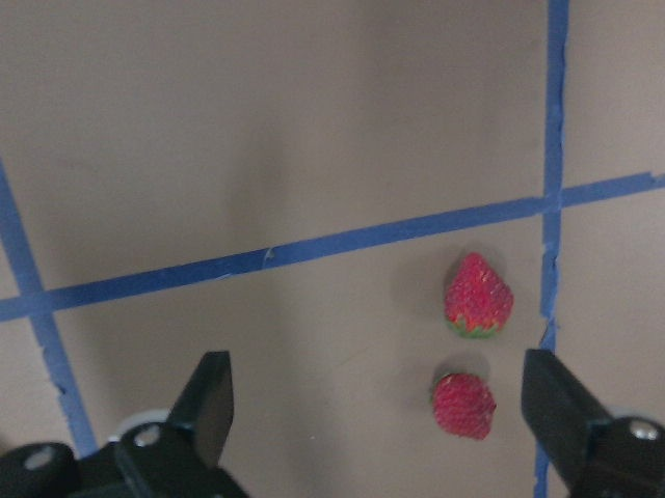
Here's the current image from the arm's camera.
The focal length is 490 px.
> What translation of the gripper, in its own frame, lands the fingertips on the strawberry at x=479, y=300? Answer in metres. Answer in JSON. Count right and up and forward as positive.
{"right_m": 0.050, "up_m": 0.002, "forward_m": 0.062}
